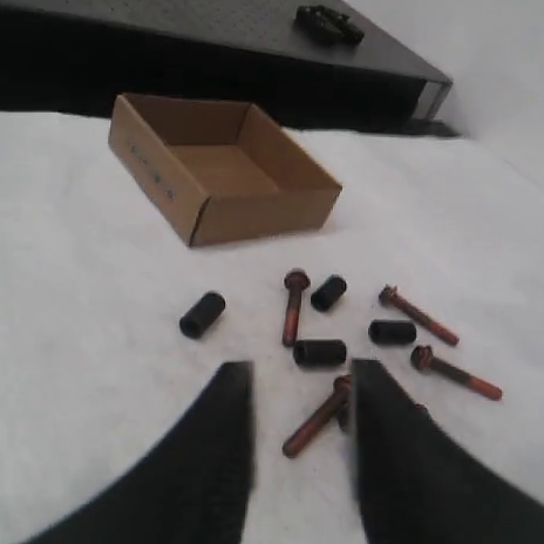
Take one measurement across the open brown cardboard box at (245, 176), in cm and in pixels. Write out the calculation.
Actual span ≈ 18.8 cm
Edges: (124, 167), (340, 184)
Apparent span = √((340 - 124)² + (184 - 167)²) = 217 px
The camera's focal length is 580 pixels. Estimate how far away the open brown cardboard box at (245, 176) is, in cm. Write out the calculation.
Distance from the camera = focal length × actual span / apparent span = 580 × 18.8 / 217 = 50.2 cm
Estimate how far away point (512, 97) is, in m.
0.856
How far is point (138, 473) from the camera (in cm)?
7.8
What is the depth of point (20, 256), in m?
0.372
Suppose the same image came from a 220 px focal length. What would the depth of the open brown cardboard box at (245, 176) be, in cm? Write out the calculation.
Distance from the camera = focal length × actual span / apparent span = 220 × 18.8 / 217 = 19.1 cm
